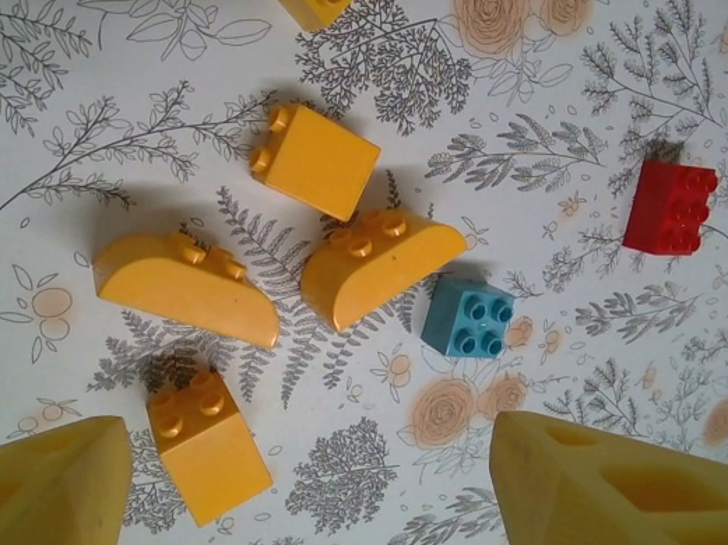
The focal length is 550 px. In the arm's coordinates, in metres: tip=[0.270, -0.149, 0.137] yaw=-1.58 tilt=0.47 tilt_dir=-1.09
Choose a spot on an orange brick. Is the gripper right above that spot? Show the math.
Orange brick: at (208, 445)
Going straight down, the gripper lands at: (193, 285)
Error right in the picture ≈ 0.002 m
Error up in the picture ≈ -0.061 m
Picture right, in the arm's axes = (cos(yaw), sin(yaw)) = (cos(-1.58), sin(-1.58)) = (-0.009, -1.000)
Picture up, in the arm's axes = (-sin(yaw), cos(yaw)) = (1.000, -0.009)
Move = error right × picture right + error up × picture up = 0.002 × (-0.009, -1.000) + (-0.061) × (1.000, -0.009) = (-0.061, -0.001) m
New position = tip + move = (0.270, -0.149) + (-0.061, -0.001) = (0.209, -0.150) m
Length of the move = √((-0.061)² + (-0.001)²) = 0.061 m
Lined up (within 0.02 m)? 0.061 ≥ 0.02, so no
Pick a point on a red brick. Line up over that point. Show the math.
Red brick: at (670, 204)
Going straight down, the gripper lands at: (193, 285)
Error right in the picture ≈ 0.251 m
Error up in the picture ≈ 0.002 m
Picture right, in the arm's axes = (cos(yaw), sin(yaw)) = (cos(-1.58), sin(-1.58)) = (-0.009, -1.000)
Picture up, in the arm's axes = (-sin(yaw), cos(yaw)) = (1.000, -0.009)
Move = error right × picture right + error up × picture up = 0.251 × (-0.009, -1.000) + 0.002 × (1.000, -0.009) = (0.000, -0.251) m
New position = tip + move = (0.270, -0.149) + (0.000, -0.251) = (0.270, -0.400) m
Length of the move = √(0.000² + (-0.251)²) = 0.251 m
Lined up before the move (within 0.02 m)? 0.251 ≥ 0.02, so no
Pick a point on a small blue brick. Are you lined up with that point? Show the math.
Small blue brick: at (468, 320)
Going straight down, the gripper lands at: (193, 285)
Error right in the picture ≈ 0.124 m
Error up in the picture ≈ -0.039 m
Picture right, in the arm's axes = (cos(yaw), sin(yaw)) = (cos(-1.58), sin(-1.58)) = (-0.009, -1.000)
Picture up, in the arm's axes = (-sin(yaw), cos(yaw)) = (1.000, -0.009)
Move = error right × picture right + error up × picture up = 0.124 × (-0.009, -1.000) + (-0.039) × (1.000, -0.009) = (-0.040, -0.124) m
New position = tip + move = (0.270, -0.149) + (-0.040, -0.124) = (0.230, -0.273) m
Length of the move = √((-0.040)² + (-0.124)²) = 0.130 m
Lined up (within 0.02 m)? 0.130 ≥ 0.02, so no
